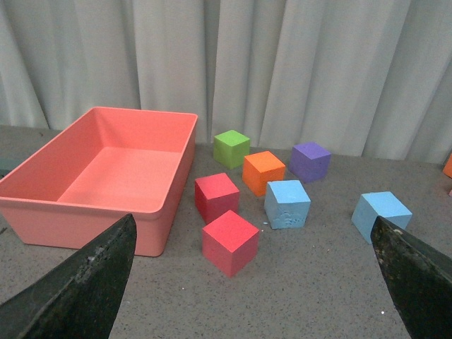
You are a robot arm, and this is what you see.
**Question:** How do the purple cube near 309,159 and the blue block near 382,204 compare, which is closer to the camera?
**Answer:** the blue block

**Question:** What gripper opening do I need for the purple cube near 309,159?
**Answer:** approximately 79 mm

